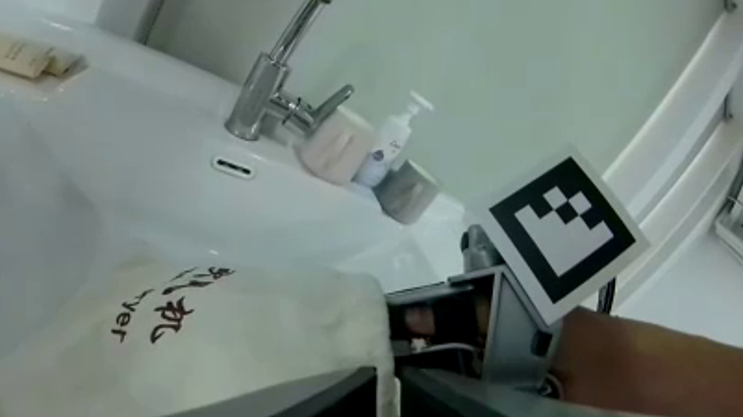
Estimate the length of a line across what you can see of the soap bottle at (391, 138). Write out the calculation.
Physical span ~ 16.4 cm
Endpoints: (360, 182), (422, 97)
Span in pixels = sqrt((422 - 360)**2 + (182 - 97)**2) = 105 px
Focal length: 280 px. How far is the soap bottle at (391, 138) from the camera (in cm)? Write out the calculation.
Distance from the camera = focal length * physical span / span in pixels = 280 * 16.4 / 105 = 43.7 cm
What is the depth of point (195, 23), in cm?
35.8
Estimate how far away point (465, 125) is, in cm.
68.5
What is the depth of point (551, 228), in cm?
10.8
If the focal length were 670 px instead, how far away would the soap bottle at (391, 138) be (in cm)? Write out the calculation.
Distance from the camera = focal length * physical span / span in pixels = 670 * 16.4 / 105 = 104.6 cm
